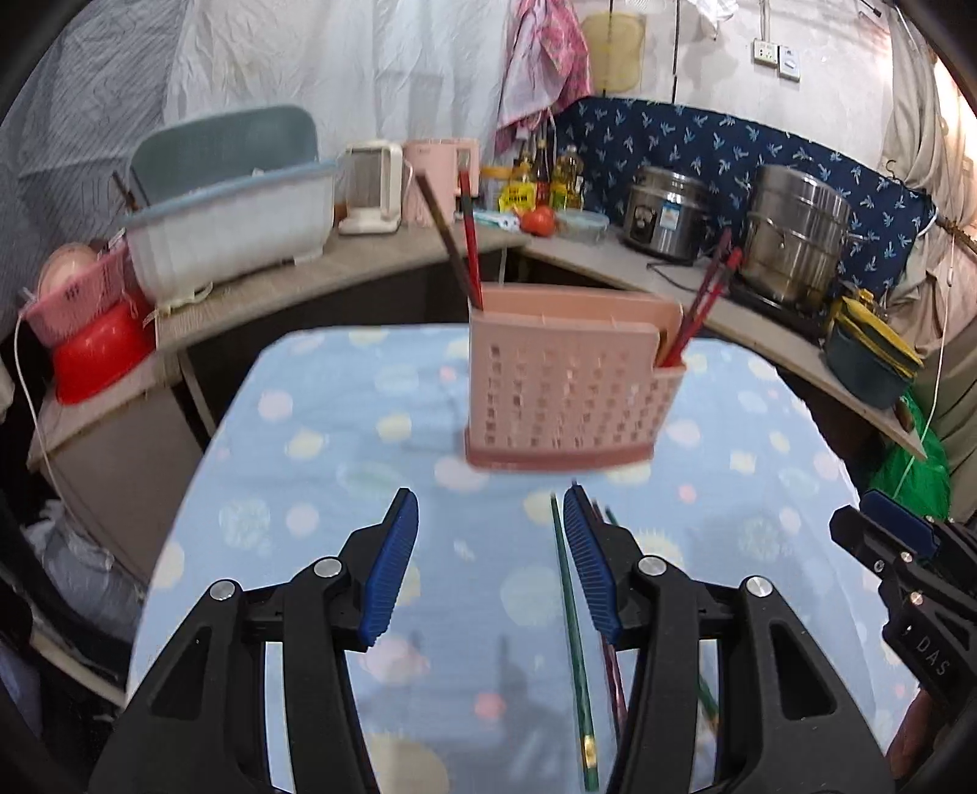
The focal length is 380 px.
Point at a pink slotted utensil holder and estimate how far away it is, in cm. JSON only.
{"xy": [562, 390], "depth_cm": 28.5}
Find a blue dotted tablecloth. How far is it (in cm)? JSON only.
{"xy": [342, 427], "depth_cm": 35.6}
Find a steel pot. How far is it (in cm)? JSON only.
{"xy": [794, 237], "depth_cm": 57.0}
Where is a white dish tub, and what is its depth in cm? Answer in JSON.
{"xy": [232, 225], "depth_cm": 45.0}
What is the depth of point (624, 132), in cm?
104.1
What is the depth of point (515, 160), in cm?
119.3
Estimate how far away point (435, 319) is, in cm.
116.5
